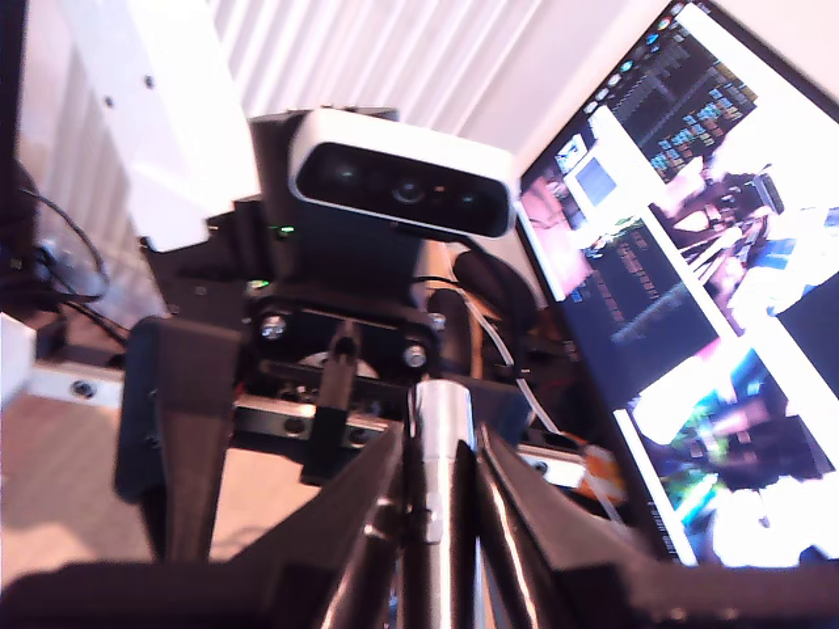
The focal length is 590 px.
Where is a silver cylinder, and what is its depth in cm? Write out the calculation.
Position in the image: (438, 566)
Opposite edges: (410, 504), (473, 506)
Size in the image = √((473 − 410)² + (506 − 504)²) = 63 px
True size ≈ 1.2 cm
Distance from the camera = focal length × true size / size in the image = 590 × 1.2 / 63 = 11.2 cm
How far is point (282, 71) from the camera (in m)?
1.003
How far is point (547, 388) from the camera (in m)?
0.828
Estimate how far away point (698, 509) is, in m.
0.564
